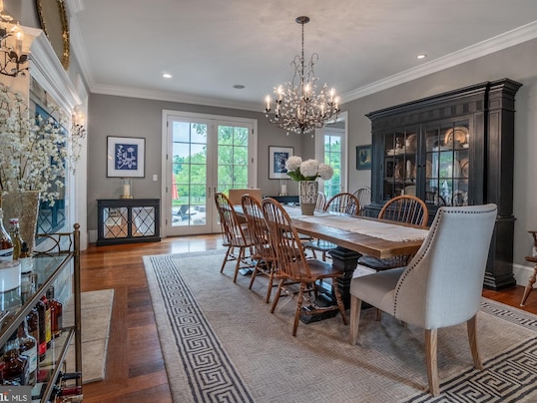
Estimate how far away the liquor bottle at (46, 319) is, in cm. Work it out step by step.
Opposite edges: (45, 295), (50, 345)
Physical size: about 20.6 cm
Apparent size = sqrt((50 - 45)^2 + (345 - 295)^2) = 50 px
Focal length: about 320 px
Depth = focal length * physical size / apparent size = 320 * 20.6 / 50 = 131.8 cm
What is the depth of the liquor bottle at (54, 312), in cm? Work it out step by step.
Opposite edges: (51, 286), (58, 336)
Physical size: about 22.9 cm
Apparent size = sqrt((58 - 51)^2 + (336 - 286)^2) = 50 px
Depth = focal length * physical size / apparent size = 320 * 22.9 / 50 = 146.6 cm
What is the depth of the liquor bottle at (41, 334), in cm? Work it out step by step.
Opposite edges: (41, 301), (42, 360)
Physical size: about 22.6 cm
Apparent size = sqrt((42 - 41)^2 + (360 - 301)^2) = 59 px
Depth = focal length * physical size / apparent size = 320 * 22.6 / 59 = 122.6 cm
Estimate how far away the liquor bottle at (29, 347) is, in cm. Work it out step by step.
Opposite edges: (25, 317), (33, 384)
Physical size: about 22.8 cm
Apparent size = sqrt((33 - 25)^2 + (384 - 317)^2) = 67 px
Depth = focal length * physical size / apparent size = 320 * 22.8 / 67 = 108.9 cm
